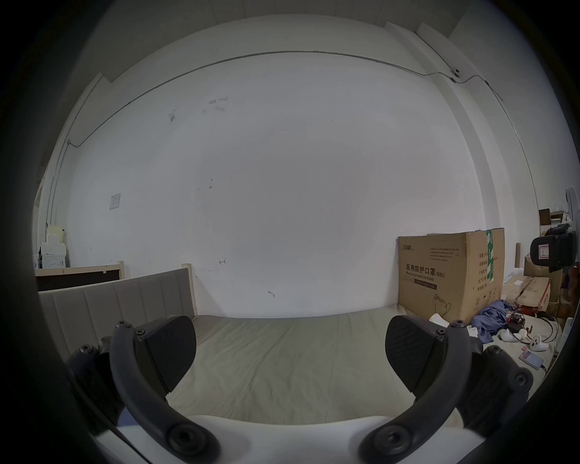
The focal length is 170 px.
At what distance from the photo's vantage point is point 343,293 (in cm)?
108.5

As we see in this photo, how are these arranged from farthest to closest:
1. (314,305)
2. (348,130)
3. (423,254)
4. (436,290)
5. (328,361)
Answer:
(348,130) > (314,305) > (423,254) > (436,290) > (328,361)

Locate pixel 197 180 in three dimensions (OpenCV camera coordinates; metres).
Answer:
(-0.724, -0.407, 1.172)

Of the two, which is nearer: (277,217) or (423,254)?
(423,254)

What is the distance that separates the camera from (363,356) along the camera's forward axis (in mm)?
552

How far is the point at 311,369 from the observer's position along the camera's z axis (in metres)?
0.516

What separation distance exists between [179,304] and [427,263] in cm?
152.6

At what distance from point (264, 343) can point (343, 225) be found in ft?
2.839

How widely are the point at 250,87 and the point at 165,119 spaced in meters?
0.974

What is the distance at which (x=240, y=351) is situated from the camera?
65.0 cm

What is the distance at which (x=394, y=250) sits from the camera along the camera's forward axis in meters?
1.096

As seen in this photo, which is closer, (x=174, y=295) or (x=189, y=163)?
(x=174, y=295)

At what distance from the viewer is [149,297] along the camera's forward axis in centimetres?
64.1

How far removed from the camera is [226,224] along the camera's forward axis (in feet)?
3.745

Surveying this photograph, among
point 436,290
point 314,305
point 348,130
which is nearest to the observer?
point 436,290

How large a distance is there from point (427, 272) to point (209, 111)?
210.2 centimetres

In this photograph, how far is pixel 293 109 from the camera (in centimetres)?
119.3

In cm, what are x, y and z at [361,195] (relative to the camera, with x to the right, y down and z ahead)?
(50.0, -26.4, 112.9)

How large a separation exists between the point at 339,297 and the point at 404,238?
1.993ft

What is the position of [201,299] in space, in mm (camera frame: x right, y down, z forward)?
(-667, 497, 1108)

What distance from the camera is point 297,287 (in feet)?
3.604

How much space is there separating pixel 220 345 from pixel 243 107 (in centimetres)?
173.9

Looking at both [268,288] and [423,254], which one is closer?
[423,254]
